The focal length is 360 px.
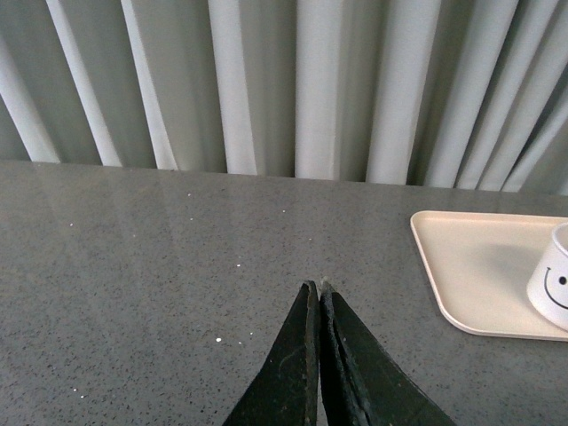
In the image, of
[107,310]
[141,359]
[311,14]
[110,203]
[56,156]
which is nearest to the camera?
[141,359]

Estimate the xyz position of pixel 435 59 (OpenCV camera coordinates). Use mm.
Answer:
(227, -238, 524)

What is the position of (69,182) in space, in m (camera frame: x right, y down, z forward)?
(-0.388, -0.065, 0.639)

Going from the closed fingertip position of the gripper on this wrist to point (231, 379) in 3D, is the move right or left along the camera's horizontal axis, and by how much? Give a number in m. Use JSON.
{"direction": "left", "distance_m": 0.056}

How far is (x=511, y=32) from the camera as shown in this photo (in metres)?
0.469

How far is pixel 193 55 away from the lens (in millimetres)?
573

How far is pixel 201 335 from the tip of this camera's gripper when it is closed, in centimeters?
29.0

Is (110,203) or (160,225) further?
(110,203)

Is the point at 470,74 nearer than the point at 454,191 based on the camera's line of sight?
Yes

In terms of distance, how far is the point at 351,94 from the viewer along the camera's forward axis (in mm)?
573

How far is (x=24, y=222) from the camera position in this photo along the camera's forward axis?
53.4cm

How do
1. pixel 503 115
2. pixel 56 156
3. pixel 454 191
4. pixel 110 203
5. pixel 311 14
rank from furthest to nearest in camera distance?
pixel 56 156
pixel 454 191
pixel 110 203
pixel 503 115
pixel 311 14

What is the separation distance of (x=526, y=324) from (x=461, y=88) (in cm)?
33.9

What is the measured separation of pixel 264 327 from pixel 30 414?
21.2 centimetres

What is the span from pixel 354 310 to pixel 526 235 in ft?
0.998

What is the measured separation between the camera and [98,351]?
34.3cm

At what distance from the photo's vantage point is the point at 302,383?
0.206 feet

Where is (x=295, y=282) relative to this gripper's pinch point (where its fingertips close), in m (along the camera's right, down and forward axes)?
(0.005, 0.056, 0.323)

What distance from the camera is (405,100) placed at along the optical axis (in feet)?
1.782

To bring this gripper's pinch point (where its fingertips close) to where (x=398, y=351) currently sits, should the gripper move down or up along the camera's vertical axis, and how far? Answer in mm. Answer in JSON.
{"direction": "down", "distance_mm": 109}

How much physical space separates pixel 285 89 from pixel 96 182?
0.377m

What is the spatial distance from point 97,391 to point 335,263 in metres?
0.289

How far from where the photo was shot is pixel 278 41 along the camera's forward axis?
21.56 inches

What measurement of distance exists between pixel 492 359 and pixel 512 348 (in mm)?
30

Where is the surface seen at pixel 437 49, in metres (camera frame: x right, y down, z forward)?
(0.225, -0.247, 0.514)

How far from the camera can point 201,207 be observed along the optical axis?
0.566 metres

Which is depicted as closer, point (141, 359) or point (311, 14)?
point (141, 359)
